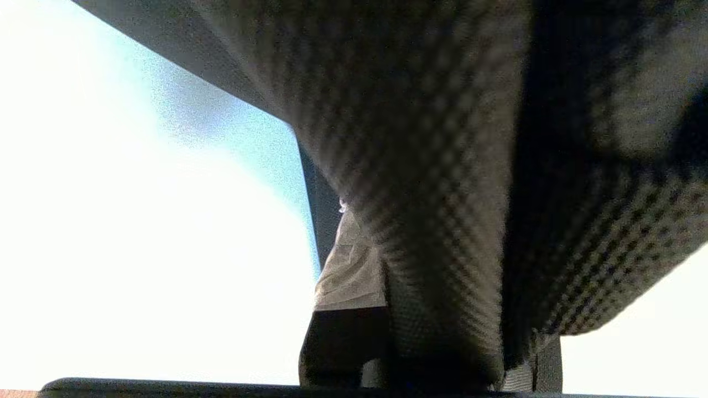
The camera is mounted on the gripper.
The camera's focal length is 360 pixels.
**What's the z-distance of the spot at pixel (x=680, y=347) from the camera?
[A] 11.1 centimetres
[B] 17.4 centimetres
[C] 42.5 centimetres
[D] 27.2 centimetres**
C

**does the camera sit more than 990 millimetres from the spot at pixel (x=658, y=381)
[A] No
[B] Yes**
A

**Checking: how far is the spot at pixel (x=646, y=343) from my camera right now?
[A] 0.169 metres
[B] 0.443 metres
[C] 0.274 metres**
B

